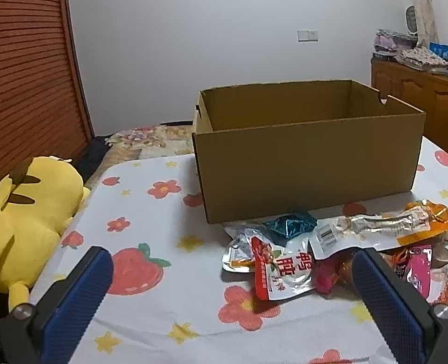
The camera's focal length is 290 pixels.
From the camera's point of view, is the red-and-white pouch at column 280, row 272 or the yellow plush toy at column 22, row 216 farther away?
Seen from the camera, of the yellow plush toy at column 22, row 216 and the red-and-white pouch at column 280, row 272 the further one is the yellow plush toy.
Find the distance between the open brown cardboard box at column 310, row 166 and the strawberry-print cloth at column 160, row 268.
A string stretched from the open brown cardboard box at column 310, row 166 to the strawberry-print cloth at column 160, row 268 would measure 208 millimetres.
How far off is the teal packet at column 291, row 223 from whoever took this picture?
The camera sees the teal packet at column 291, row 223 at a depth of 316 millimetres.
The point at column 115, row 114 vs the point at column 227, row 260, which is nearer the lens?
Checking the point at column 115, row 114 against the point at column 227, row 260, the one with less depth is the point at column 227, row 260.
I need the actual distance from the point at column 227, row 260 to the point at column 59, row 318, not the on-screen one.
The point at column 227, row 260 and the point at column 59, row 318 sit about 229 millimetres from each other.
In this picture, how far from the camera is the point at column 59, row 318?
From where the picture was taken, the point at column 59, row 318 is about 66 millimetres away.
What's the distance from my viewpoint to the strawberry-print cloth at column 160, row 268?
The distance between the lens and the strawberry-print cloth at column 160, row 268 is 302 millimetres.
